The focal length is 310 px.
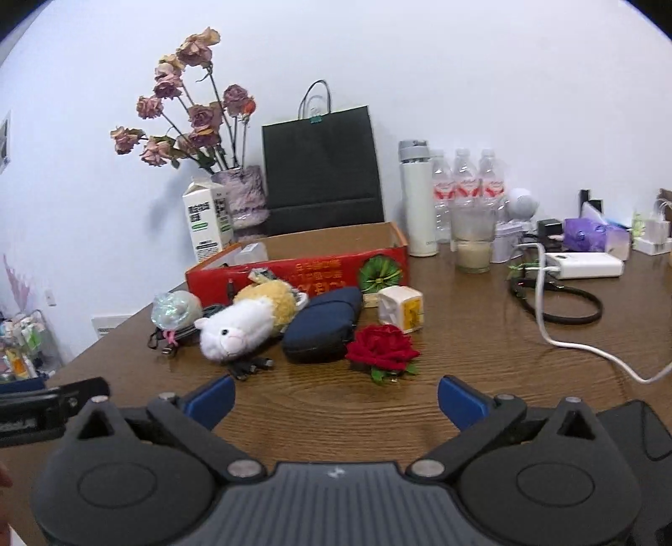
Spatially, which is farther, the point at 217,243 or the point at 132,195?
the point at 132,195

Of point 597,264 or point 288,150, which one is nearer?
point 597,264

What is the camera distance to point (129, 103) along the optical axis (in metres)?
0.70

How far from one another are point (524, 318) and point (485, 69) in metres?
0.66

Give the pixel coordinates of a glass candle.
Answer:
(473, 252)

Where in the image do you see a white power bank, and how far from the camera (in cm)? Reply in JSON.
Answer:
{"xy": [584, 265], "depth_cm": 37.8}

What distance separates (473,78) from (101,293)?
1451 mm

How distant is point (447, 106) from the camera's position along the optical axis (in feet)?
1.99

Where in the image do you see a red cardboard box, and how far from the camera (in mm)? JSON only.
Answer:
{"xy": [294, 269], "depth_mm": 409}

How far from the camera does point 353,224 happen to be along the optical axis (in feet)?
2.12

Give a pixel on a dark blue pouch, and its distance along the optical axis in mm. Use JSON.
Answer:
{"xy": [324, 328], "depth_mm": 285}

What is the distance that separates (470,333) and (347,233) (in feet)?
1.20

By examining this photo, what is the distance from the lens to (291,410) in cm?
23.3

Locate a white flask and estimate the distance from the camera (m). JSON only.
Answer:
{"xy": [418, 202], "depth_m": 0.560}

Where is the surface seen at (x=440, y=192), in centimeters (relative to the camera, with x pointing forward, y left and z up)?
(65.1, -23.3, 25.3)

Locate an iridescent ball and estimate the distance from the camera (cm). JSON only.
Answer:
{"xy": [174, 311], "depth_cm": 33.9}

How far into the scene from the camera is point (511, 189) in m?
0.65

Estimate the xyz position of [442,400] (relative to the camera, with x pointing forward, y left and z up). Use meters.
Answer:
(0.126, -0.045, -0.041)

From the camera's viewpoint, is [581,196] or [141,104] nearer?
[141,104]

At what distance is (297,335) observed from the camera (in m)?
0.29

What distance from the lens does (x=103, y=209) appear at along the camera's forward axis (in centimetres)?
86.0

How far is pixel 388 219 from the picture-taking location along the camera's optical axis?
74.1cm

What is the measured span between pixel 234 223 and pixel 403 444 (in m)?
0.62
